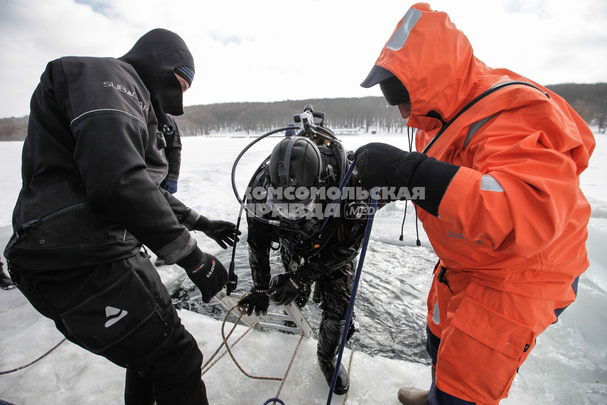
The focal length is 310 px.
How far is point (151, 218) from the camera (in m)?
0.79
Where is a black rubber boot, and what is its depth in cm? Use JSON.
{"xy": [329, 375], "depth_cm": 130.7}
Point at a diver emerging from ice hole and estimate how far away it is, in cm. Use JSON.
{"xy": [306, 238], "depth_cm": 124.8}
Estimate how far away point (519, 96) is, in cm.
70.6
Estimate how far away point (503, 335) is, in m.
0.79
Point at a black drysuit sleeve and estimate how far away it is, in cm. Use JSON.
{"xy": [122, 158], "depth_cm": 73.2}
